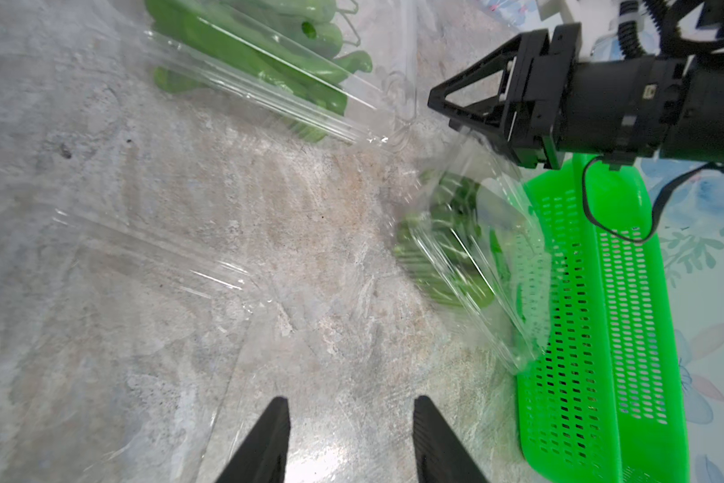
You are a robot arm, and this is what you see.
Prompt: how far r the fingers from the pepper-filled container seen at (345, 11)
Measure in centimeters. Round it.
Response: 29

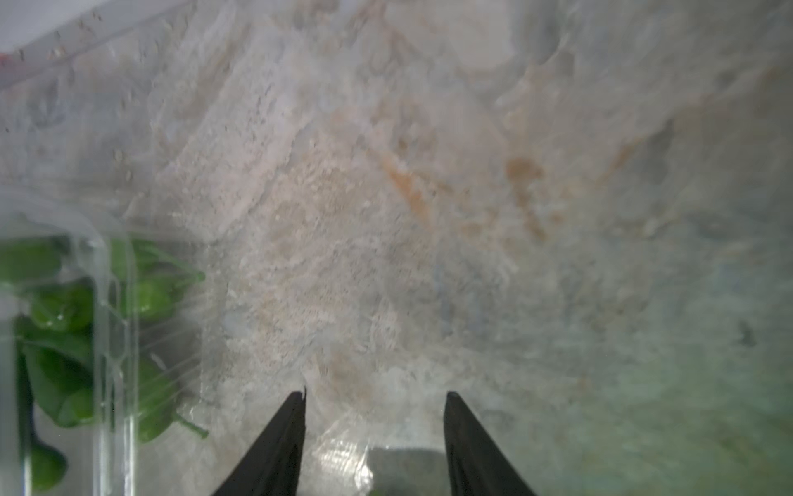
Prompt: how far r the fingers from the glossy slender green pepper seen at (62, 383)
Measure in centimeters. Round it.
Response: 15

